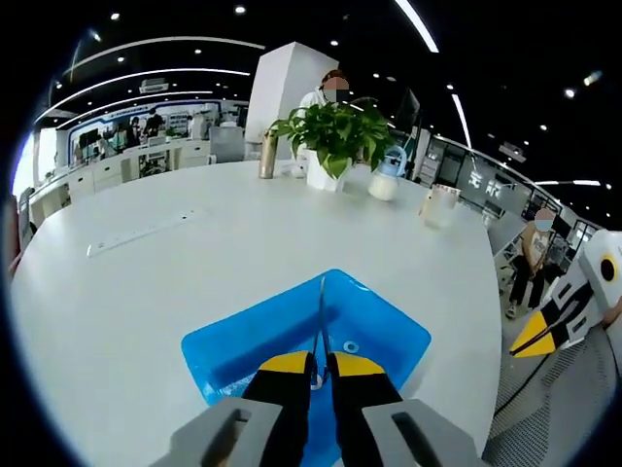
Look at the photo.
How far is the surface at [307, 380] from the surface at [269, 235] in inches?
12.0
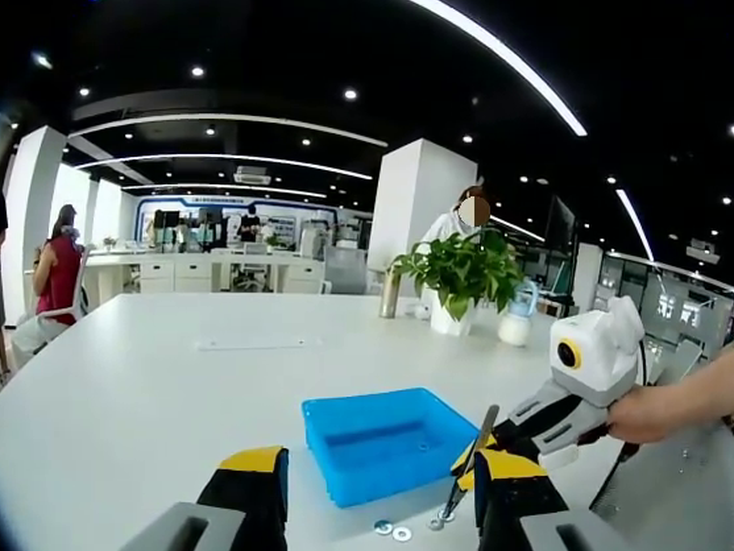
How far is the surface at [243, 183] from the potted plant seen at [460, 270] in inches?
209.4
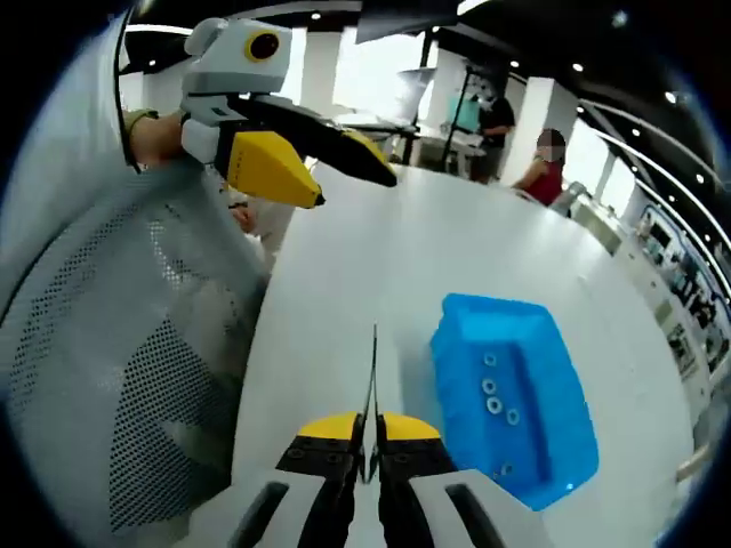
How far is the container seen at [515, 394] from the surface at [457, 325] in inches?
4.0
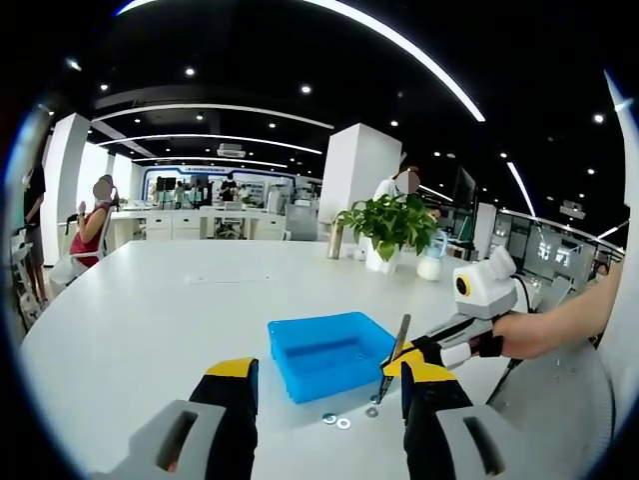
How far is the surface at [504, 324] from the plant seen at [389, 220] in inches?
22.8
